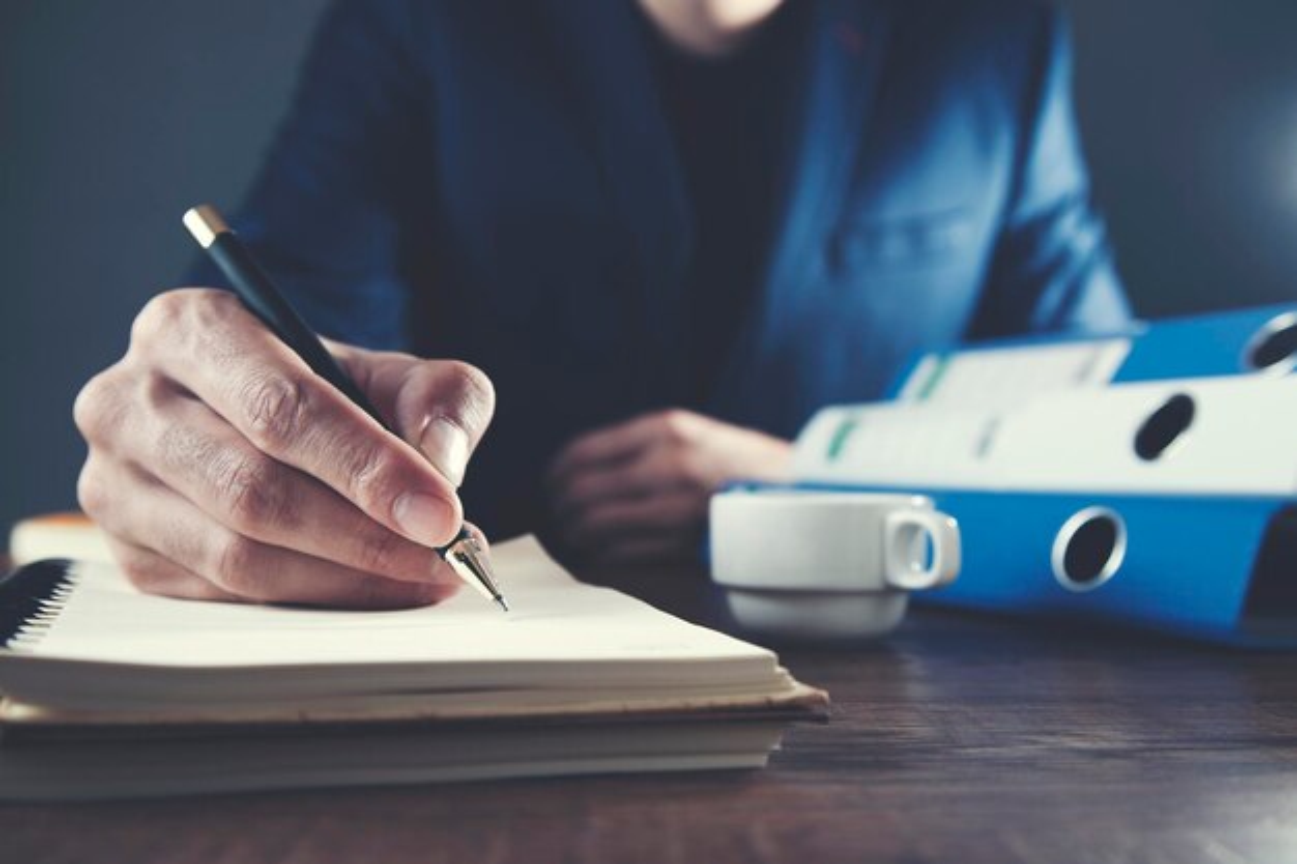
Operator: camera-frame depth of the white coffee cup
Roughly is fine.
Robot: Looks like 30 inches.
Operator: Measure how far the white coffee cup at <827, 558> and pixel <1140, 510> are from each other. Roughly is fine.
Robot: Estimated: 6 inches.
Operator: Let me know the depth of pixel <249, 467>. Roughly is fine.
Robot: It's 29 inches away.
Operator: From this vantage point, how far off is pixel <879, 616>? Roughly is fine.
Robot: The camera is 31 inches from pixel <879, 616>.
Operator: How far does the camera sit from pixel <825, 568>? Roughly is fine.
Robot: 30 inches, roughly.
